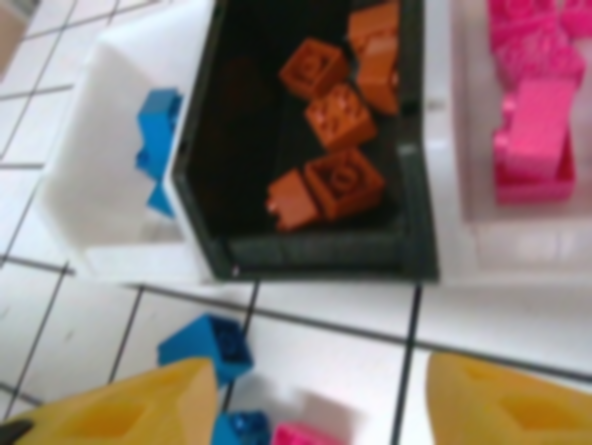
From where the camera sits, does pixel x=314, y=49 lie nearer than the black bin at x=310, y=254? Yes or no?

no

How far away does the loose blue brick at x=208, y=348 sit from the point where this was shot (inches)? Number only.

8.7

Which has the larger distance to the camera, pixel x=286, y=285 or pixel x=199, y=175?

pixel x=286, y=285

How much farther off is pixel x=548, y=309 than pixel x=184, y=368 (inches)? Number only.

3.8

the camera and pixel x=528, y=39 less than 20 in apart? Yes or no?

yes

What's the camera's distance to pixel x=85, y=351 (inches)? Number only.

12.1

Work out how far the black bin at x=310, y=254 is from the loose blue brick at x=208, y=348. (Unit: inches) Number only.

3.1

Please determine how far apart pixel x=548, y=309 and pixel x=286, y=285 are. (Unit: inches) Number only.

5.4

